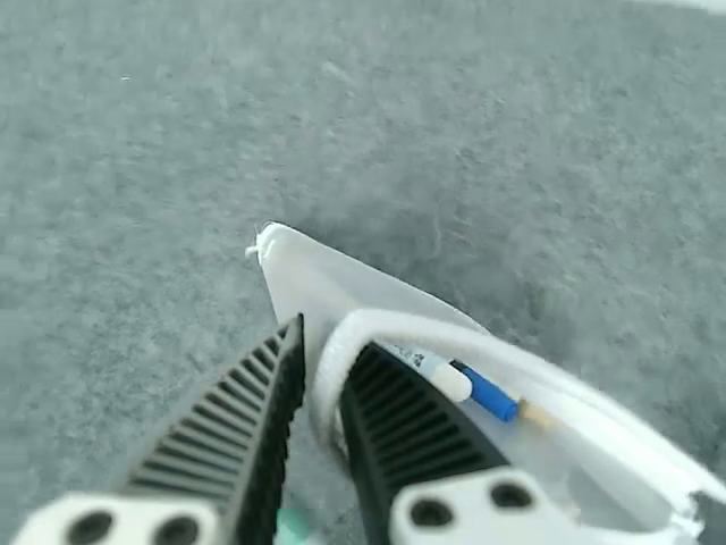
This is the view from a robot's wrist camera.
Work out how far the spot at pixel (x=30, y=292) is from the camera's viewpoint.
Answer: 286 mm
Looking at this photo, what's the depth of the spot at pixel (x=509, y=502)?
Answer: 77 mm
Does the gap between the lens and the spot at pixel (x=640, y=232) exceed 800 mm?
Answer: no
